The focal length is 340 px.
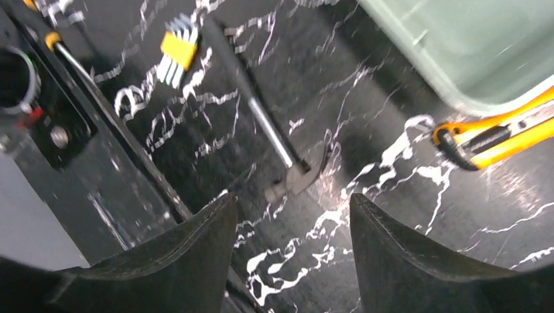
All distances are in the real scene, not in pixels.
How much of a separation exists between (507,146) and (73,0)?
1.352 ft

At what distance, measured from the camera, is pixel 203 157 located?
31.2 cm

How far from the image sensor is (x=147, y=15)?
320mm

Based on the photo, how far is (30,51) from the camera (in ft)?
1.193

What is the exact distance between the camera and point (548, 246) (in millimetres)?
225

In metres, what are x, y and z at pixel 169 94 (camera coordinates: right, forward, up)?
(-0.100, 0.319, 0.058)

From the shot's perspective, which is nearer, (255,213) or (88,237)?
(255,213)

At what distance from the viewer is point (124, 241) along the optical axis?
35.0 cm

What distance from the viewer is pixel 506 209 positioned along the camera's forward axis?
9.14 inches

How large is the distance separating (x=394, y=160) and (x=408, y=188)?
0.081 feet

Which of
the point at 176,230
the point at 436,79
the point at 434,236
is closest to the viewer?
the point at 176,230

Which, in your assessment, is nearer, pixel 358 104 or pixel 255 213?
pixel 358 104

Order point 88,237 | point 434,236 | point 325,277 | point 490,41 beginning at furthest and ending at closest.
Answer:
point 88,237 → point 325,277 → point 434,236 → point 490,41

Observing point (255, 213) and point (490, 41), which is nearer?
point (490, 41)

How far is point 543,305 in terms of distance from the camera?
3.5 centimetres

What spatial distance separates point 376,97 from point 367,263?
176 millimetres

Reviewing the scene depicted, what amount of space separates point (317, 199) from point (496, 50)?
0.170m

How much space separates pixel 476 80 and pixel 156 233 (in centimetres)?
31.2

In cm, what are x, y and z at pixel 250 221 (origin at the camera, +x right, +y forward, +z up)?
(-2.3, 30.2, -5.8)

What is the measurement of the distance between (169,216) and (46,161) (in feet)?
0.533

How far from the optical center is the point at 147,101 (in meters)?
0.328

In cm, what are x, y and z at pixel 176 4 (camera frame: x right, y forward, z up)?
(-9.1, 30.9, 13.8)

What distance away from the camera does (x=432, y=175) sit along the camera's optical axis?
9.74 inches
